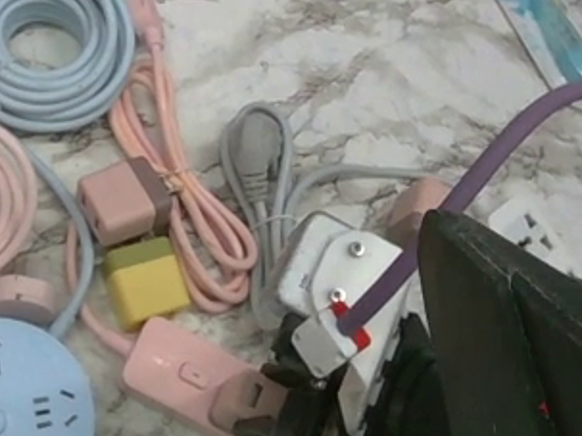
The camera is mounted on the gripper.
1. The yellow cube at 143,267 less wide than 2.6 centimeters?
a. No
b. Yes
a.
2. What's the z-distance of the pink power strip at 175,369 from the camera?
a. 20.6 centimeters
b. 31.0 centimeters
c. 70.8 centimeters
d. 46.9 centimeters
d.
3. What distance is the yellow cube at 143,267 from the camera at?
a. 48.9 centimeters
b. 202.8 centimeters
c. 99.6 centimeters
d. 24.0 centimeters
a.
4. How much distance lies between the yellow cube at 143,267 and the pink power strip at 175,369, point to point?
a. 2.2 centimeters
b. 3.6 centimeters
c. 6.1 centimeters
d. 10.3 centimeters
c.
